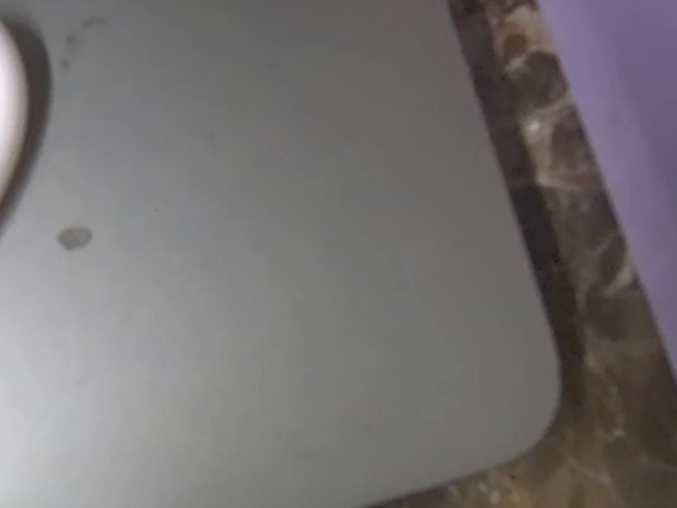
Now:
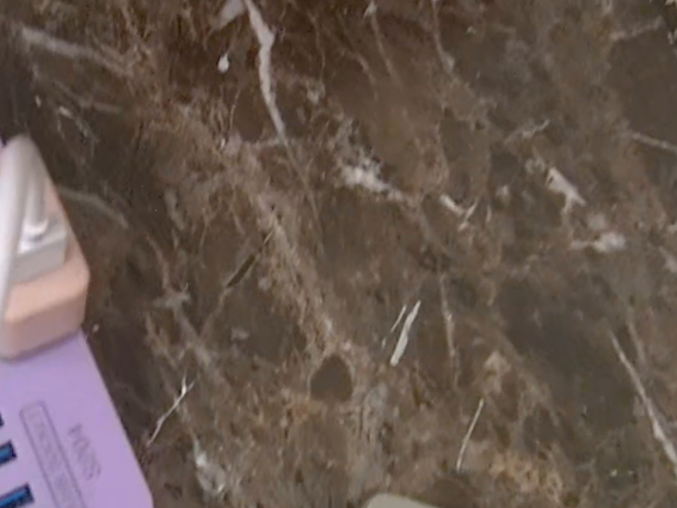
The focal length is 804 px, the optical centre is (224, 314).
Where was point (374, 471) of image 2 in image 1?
out of view
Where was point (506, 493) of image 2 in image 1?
out of view
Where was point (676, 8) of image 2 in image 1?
out of view
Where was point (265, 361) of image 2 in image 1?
out of view
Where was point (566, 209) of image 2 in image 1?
out of view
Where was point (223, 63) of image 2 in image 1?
out of view
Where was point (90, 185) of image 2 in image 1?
out of view
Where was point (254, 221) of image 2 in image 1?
out of view
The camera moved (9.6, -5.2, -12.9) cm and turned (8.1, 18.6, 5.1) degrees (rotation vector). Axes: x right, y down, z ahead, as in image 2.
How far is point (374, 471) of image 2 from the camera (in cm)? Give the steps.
Same point in image 1: out of view, so can't triangulate
Estimated depth: about 28.5 cm
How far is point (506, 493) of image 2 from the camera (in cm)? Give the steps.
Same point in image 1: out of view, so can't triangulate
Estimated depth: about 29.6 cm
